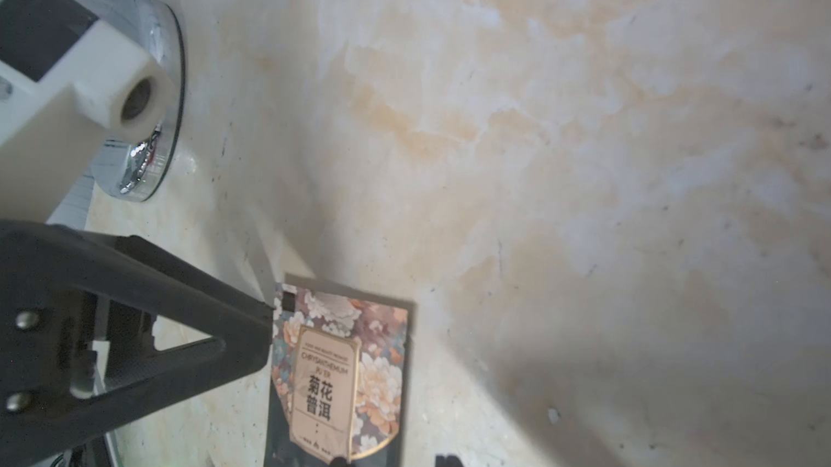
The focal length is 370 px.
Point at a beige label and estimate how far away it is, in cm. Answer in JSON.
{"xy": [328, 354], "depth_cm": 16.2}
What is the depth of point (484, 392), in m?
0.118
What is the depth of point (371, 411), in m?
0.147
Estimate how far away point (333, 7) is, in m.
0.165
